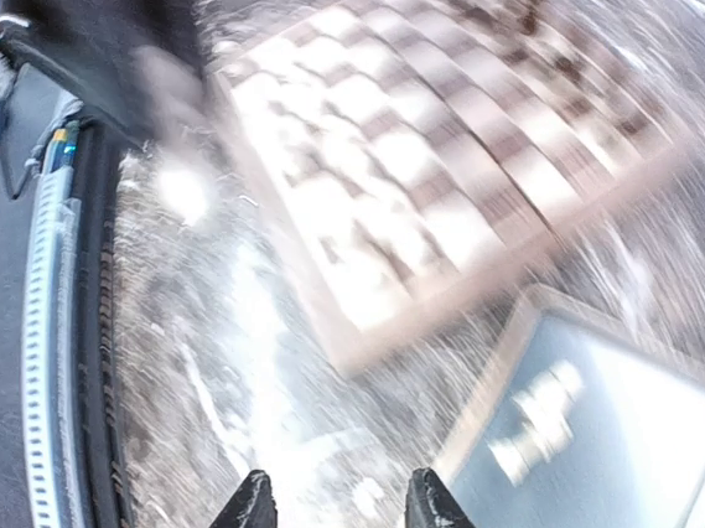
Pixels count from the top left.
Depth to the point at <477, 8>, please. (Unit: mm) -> Roughly 293mm.
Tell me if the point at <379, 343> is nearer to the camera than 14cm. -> No.
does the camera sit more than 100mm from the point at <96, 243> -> Yes.
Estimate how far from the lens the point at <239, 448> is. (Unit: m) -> Close to 0.242m.
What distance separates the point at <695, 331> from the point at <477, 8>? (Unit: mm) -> Best guess: 286mm.
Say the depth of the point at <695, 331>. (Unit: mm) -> 202mm, roughly.
